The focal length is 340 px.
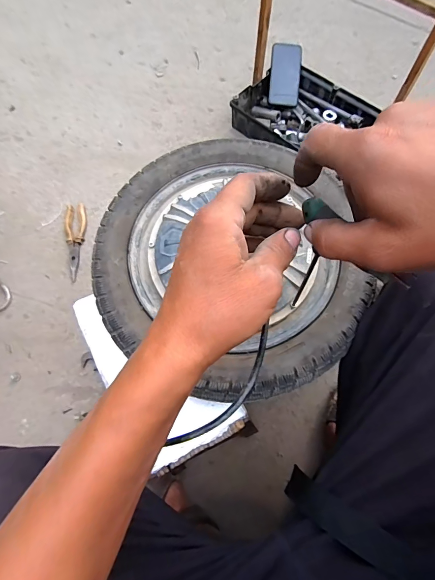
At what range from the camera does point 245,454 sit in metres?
0.629

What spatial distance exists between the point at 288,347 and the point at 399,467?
0.505 feet

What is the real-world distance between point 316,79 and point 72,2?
781 mm

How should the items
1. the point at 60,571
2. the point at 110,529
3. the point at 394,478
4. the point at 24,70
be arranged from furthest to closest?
the point at 24,70 > the point at 394,478 > the point at 110,529 > the point at 60,571

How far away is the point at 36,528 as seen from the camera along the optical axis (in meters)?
0.174

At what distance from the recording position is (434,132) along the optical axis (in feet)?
0.597

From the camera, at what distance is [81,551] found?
179 millimetres

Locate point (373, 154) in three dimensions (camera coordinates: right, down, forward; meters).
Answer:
(0.081, -0.071, 0.180)

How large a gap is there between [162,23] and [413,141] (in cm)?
110.8

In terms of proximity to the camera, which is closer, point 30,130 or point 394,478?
point 394,478

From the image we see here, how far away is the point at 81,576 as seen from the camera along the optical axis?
182 mm

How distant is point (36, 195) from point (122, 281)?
556mm

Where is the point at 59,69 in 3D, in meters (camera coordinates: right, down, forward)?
(-0.432, -0.601, 0.940)

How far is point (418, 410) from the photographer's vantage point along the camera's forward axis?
33.4cm

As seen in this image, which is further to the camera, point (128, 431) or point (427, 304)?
point (427, 304)

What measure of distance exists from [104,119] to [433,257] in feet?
3.022

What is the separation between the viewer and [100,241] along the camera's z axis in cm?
42.9

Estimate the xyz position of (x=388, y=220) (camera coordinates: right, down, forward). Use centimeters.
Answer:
(9.5, -3.9, 19.1)

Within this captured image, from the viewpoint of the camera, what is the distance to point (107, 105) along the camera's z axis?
2.977 feet

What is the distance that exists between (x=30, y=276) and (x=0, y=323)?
114 mm

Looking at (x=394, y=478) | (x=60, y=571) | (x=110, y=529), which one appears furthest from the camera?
(x=394, y=478)

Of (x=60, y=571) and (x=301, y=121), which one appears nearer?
(x=60, y=571)

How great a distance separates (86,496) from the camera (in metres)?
0.178
